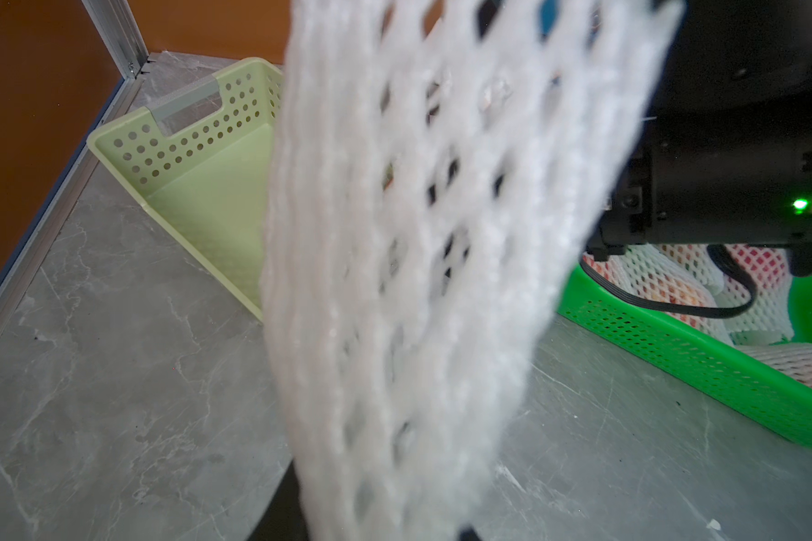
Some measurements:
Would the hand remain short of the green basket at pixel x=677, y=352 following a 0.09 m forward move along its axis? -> Yes
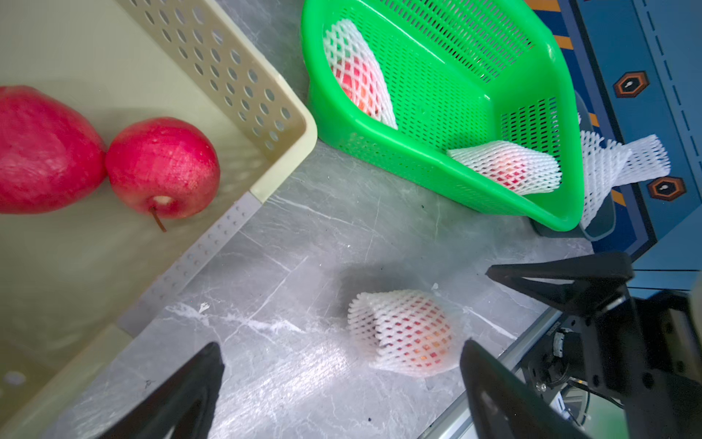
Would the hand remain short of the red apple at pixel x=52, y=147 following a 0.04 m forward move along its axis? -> Yes
